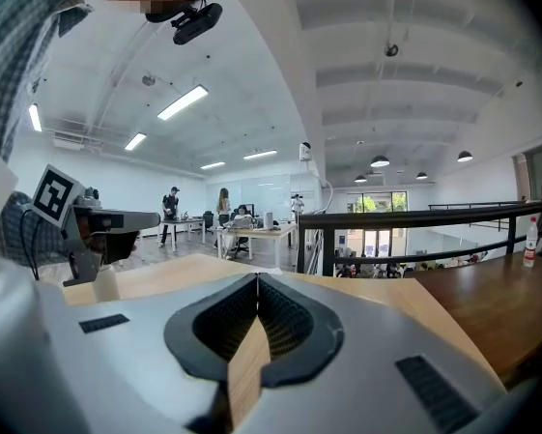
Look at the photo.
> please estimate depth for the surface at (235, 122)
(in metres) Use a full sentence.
Seen from the camera, the surface at (235, 122) lies at a depth of 3.779 m.
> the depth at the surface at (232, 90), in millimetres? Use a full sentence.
The camera is separated from the surface at (232, 90) by 2468 mm.
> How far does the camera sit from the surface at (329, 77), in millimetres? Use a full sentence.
From where the picture was taken, the surface at (329, 77) is about 2140 mm away.
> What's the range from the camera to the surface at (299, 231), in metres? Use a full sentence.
The z-distance from the camera to the surface at (299, 231) is 0.777 m.
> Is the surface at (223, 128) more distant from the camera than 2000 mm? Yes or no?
yes
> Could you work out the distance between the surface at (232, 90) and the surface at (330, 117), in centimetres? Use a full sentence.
The segment joining the surface at (232, 90) and the surface at (330, 117) has a length of 279.3 cm.
